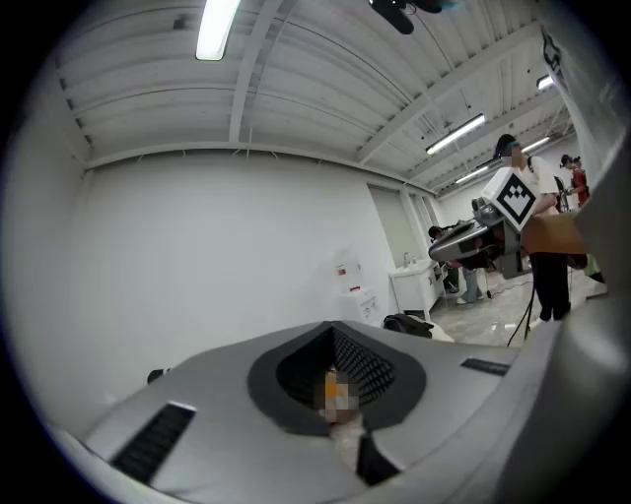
The distance between the lens and the point at 293,217 is 1.55 m.
The point at 253,184 lies at roughly 1.40 m from the camera.
Relative to the camera, the point at 297,262 sits at a depth of 1.44 m.
The point at 329,291 lies at roughly 1.54 m from the camera.
The segment joining the point at 253,184 and the point at 198,265 has a length of 0.95 m.
